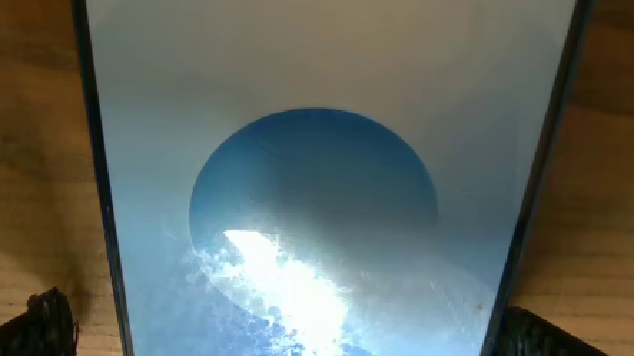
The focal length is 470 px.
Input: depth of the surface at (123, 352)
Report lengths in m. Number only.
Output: 0.094
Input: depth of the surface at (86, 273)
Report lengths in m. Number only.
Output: 0.093
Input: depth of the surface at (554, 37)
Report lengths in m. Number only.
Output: 0.072
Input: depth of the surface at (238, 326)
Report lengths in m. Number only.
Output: 0.090
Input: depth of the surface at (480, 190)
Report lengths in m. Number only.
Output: 0.081
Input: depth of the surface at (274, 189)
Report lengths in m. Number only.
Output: 0.079
